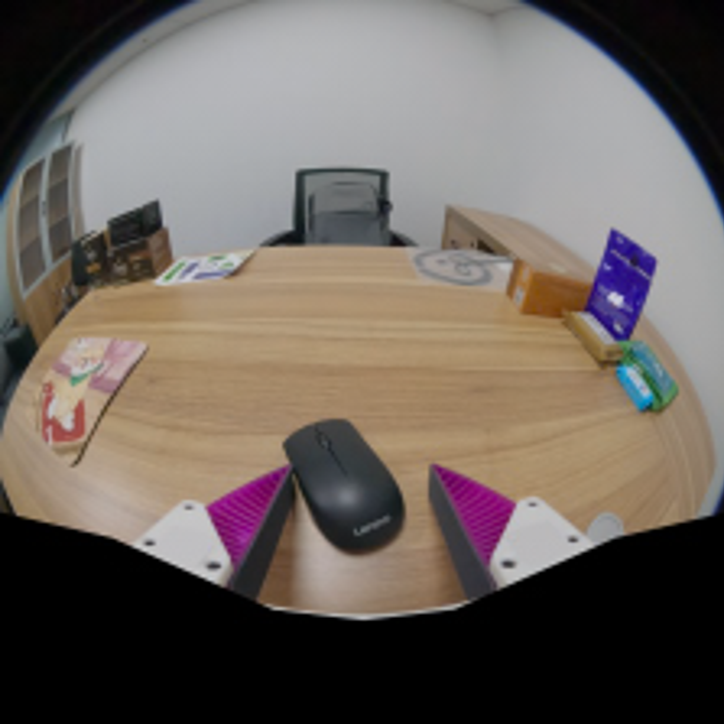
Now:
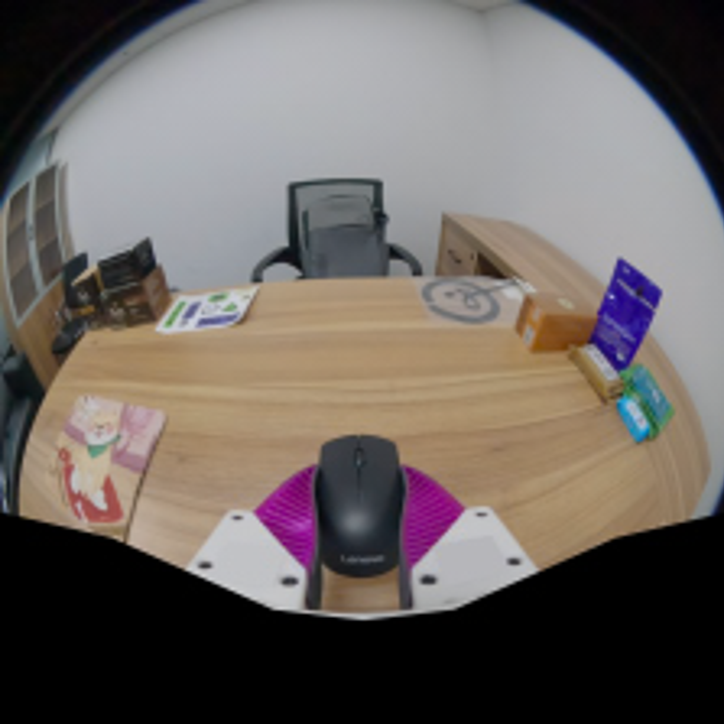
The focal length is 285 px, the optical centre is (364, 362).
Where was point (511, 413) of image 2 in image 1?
[497, 360]
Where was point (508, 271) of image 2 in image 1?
[505, 251]
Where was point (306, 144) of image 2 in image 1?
[317, 136]
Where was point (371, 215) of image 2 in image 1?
[375, 203]
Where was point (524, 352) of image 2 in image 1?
[514, 312]
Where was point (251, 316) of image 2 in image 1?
[245, 270]
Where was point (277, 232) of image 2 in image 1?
[284, 219]
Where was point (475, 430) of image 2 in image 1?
[456, 369]
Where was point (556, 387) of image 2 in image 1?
[548, 346]
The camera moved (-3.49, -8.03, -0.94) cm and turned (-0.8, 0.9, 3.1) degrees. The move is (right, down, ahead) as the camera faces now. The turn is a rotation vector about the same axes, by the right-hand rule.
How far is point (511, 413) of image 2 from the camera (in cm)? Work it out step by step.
In image 1: (497, 360)
Lens distortion: too large to triangulate
Depth by eye ≈ 32.3 cm
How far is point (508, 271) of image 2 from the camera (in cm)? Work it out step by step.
In image 1: (505, 251)
Lens distortion: too large to triangulate
Depth by eye ≈ 70.5 cm
